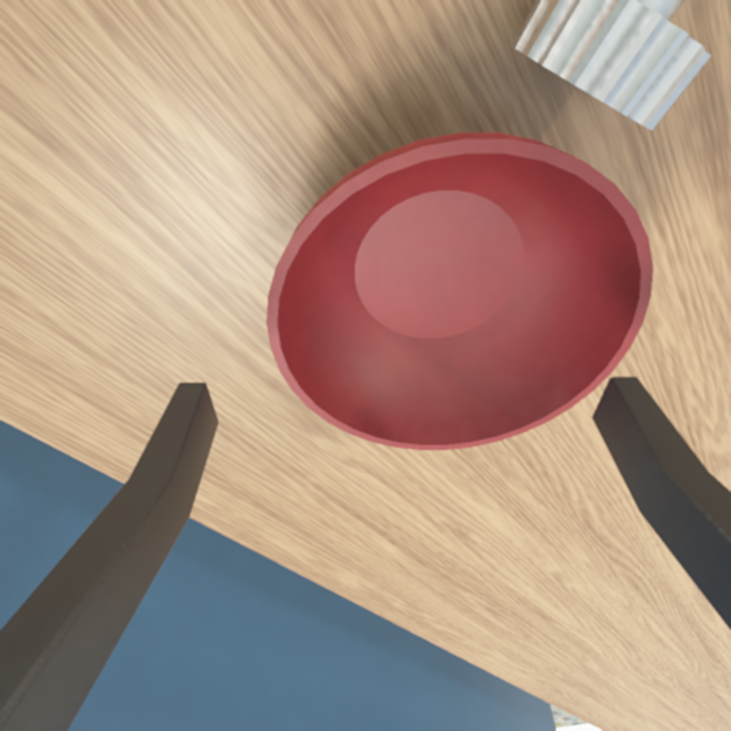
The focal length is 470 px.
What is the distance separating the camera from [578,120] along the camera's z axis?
0.433ft

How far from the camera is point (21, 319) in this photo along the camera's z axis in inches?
6.91

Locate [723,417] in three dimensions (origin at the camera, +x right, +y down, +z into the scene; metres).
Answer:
(0.169, 0.024, 0.219)

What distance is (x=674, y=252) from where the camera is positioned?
0.161m

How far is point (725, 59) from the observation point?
0.123m

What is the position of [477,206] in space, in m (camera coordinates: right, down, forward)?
(0.035, -0.049, 0.144)

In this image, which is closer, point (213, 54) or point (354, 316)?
point (213, 54)

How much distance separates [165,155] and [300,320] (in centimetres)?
6.2

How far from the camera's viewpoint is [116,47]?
119 millimetres

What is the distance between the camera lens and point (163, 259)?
15.9cm

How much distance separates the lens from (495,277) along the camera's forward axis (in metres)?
0.162

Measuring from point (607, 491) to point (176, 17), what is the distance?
0.281 metres

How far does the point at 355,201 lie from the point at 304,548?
239 millimetres

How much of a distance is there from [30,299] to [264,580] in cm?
49.1

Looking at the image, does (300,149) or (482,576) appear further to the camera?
(482,576)

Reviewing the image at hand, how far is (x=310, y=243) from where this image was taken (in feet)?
0.434
